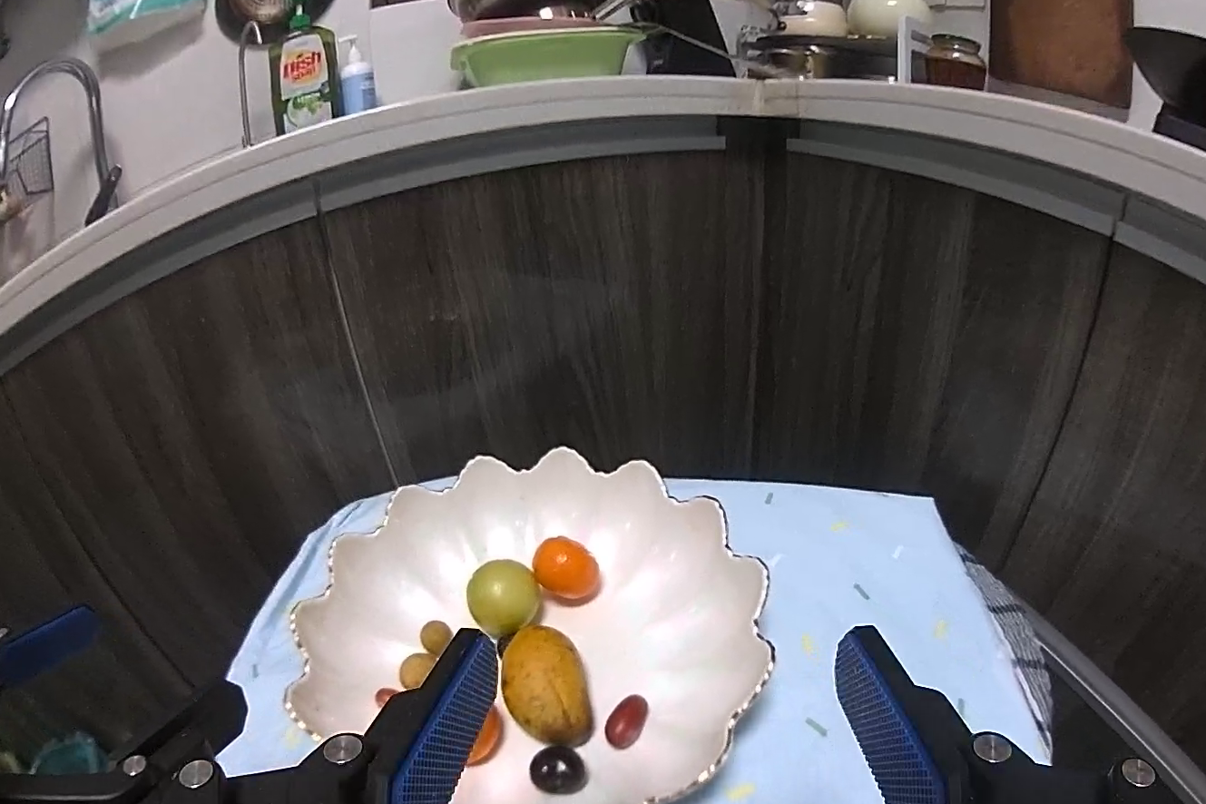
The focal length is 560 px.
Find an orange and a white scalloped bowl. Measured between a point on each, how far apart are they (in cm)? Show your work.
Orange: pixel (563, 565), depth ≈ 34.9 cm
White scalloped bowl: pixel (669, 627), depth ≈ 35.0 cm
Gap across the image ≈ 7.8 cm
Depth gap = 35.0 − 34.9 = 0.1 cm
Straight-line distance = √(gap across the image² + depth gap²) = √(7.8² + 0.1²) = 7.8 cm
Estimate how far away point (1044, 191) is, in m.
0.277
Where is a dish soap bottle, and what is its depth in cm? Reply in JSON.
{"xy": [311, 65], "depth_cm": 52.7}
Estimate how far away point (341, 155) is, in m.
0.326
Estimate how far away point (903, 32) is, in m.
0.598
